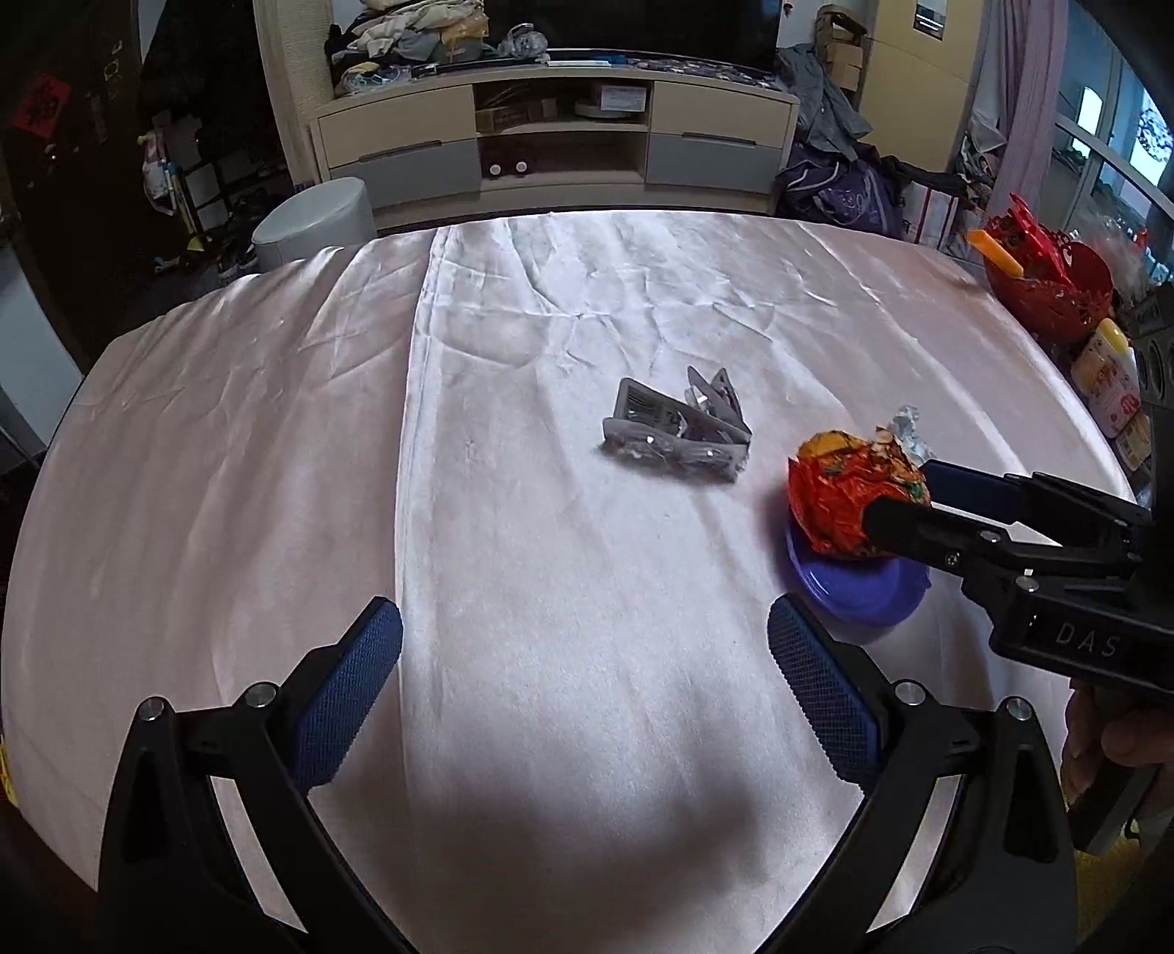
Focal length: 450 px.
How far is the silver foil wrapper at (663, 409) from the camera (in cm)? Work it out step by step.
Actual span ≈ 5.8 cm
Edges: (616, 398), (750, 430)
Apparent span = sqrt((750 - 616)^2 + (430 - 398)^2) = 138 px
Depth = focal length * actual span / apparent span = 450 * 5.8 / 138 = 18.9 cm
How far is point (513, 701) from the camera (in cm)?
14.2
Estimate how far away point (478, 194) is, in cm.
117.0
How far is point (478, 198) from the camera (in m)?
1.18
